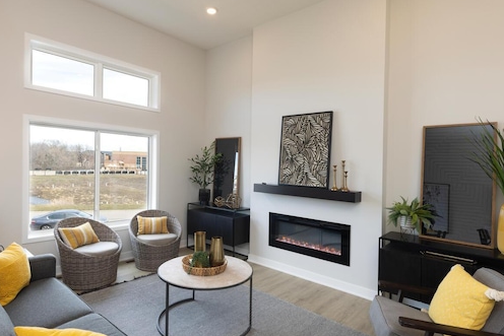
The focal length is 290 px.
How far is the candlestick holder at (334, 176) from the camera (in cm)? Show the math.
Opposite edges: (334, 164), (334, 191)
Physical span ≈ 33.1 cm
Apparent span = 191 - 164 = 27 px
Distance from the camera = focal length * physical span / apparent span = 290 * 33.1 / 27 = 355.5 cm
